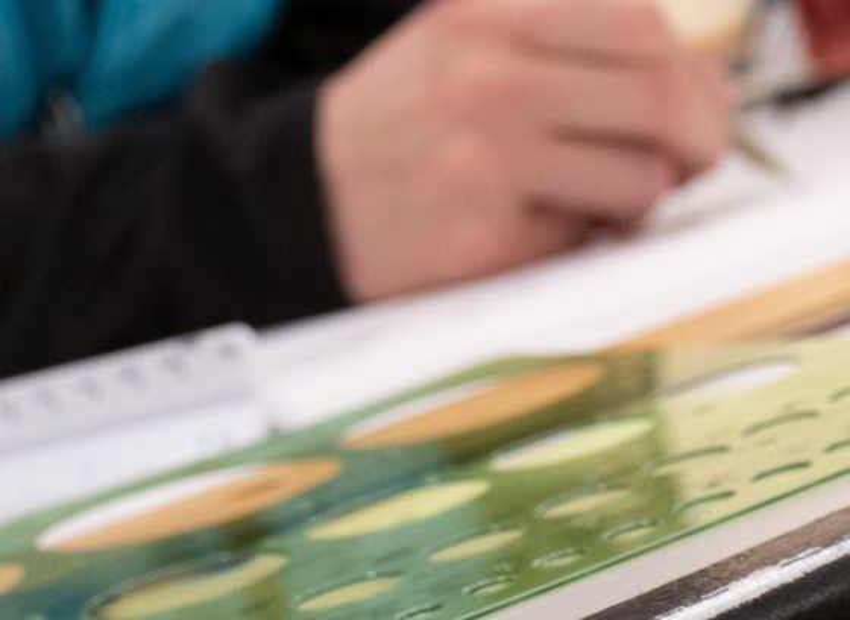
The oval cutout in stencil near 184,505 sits 9 inches from the camera.
